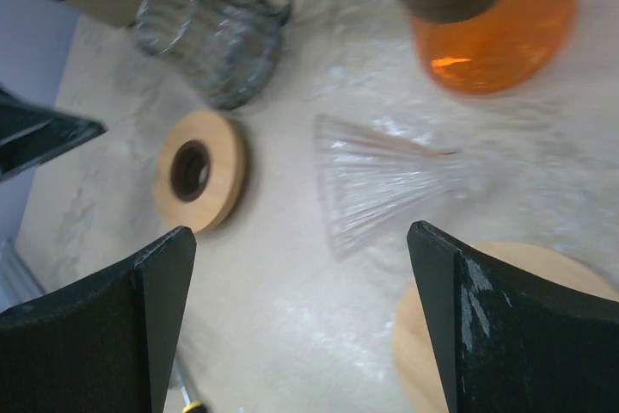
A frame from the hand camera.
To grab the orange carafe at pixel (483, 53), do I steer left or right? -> right
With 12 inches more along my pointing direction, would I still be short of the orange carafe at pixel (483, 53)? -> No
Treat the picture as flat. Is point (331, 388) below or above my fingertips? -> Below
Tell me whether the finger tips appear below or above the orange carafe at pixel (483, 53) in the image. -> Below
